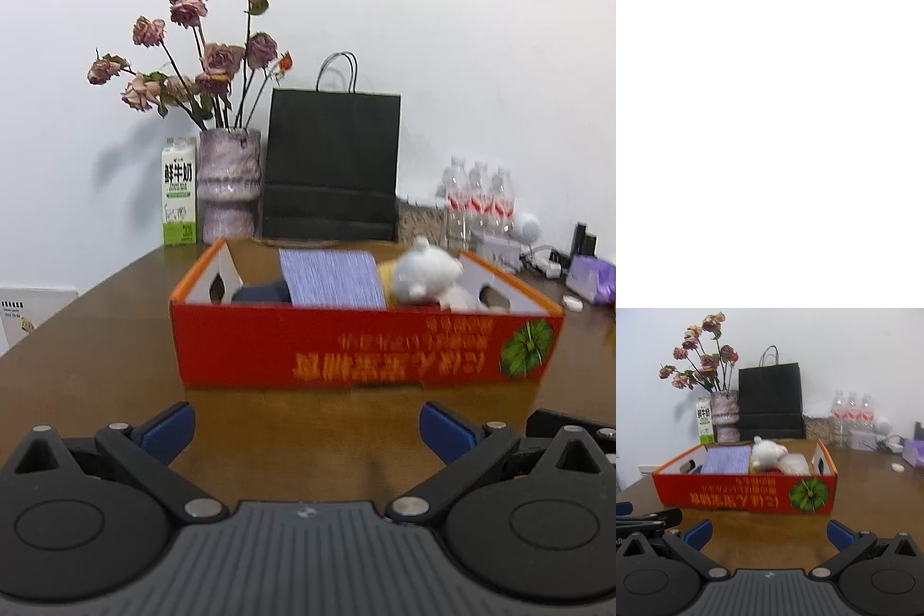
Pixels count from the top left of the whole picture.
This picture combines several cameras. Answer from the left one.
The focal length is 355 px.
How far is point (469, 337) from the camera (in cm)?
25.2
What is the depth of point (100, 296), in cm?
43.0
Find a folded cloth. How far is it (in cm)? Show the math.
Location: (330, 285)
Edges: (283, 277), (380, 280)
Apparent span = √((380 − 283)² + (280 − 277)²) = 97 px
Real span ≈ 9.5 cm
Distance from the camera = focal length × real span ÷ apparent span = 355 × 9.5 ÷ 97 = 34.8 cm
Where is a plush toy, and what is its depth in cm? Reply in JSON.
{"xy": [425, 277], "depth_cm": 29.9}
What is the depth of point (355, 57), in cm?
63.0
